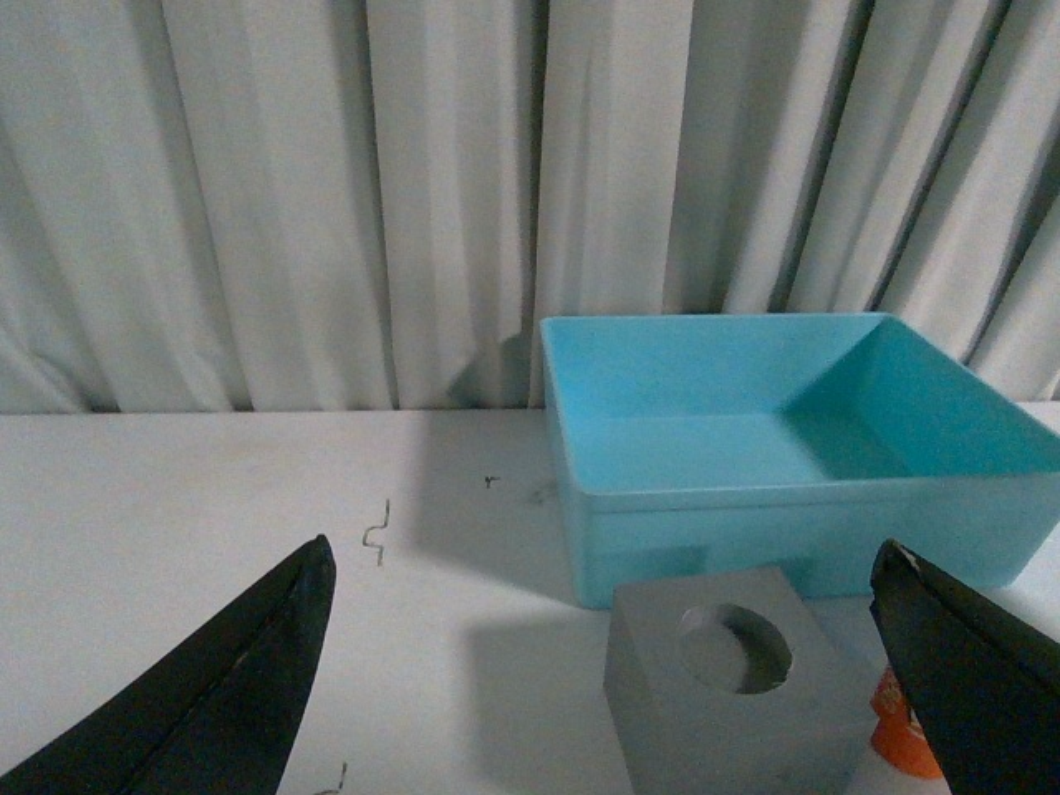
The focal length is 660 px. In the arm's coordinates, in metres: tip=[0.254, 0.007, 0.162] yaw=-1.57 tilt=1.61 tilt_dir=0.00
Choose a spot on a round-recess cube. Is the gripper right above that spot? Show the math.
Round-recess cube: at (731, 683)
Where the gripper would land: below the image
Gap right in the image ≈ 0.088 m
Gap up in the image ≈ 0.121 m
Image right, in the arm's axes = (cos(yaw), sin(yaw)) = (cos(-1.57), sin(-1.57)) = (0.001, -1.000)
Image up, in the arm's axes = (-sin(yaw), cos(yaw)) = (1.000, 0.001)
Move = gap right * image right + gap up * image up = 0.088 * (0.001, -1.000) + 0.121 * (1.000, 0.001) = (0.121, -0.088) m
New position = tip + move = (0.254, 0.007) + (0.121, -0.088) = (0.375, -0.081) m
Distance to move = sqrt(0.121^2 + (-0.088)^2) = 0.150 m
Lined up (within 0.02 m)? 0.150 >= 0.02, so no
